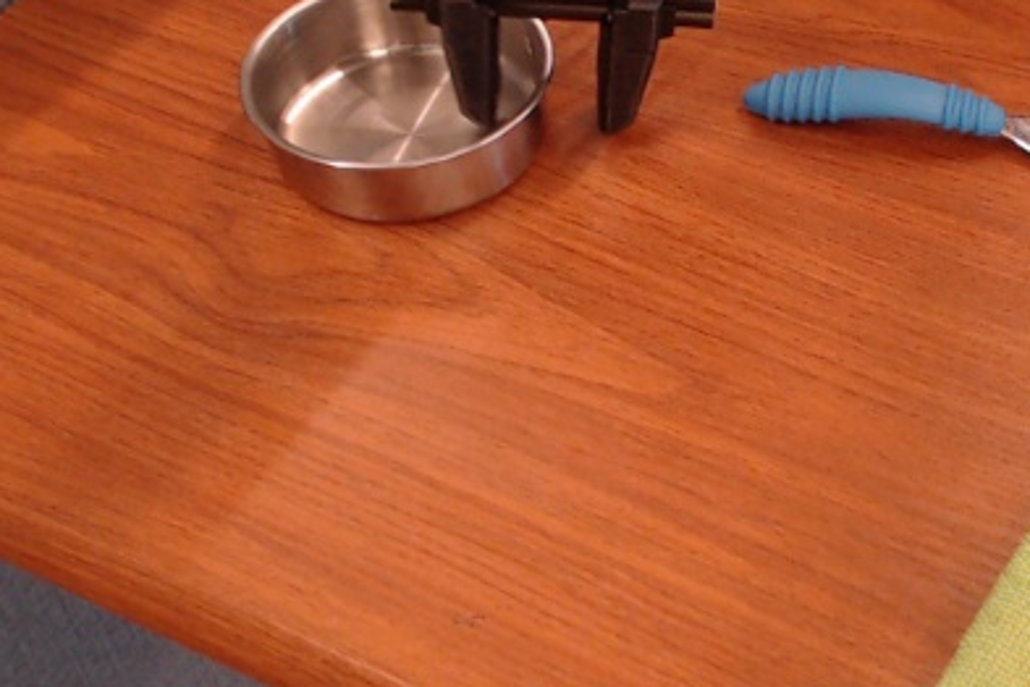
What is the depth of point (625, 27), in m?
0.490
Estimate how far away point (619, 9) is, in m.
0.488
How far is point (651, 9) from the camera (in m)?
0.487
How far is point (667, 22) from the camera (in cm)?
50.1
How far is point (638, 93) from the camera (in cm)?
50.9
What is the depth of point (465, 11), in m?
0.483
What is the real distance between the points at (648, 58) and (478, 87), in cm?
5.5
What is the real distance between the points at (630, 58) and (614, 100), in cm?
1.8
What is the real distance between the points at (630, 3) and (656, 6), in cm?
0.8
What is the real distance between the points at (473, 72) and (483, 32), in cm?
1.6
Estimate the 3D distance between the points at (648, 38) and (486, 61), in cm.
5.1
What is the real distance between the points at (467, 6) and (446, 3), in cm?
0.6
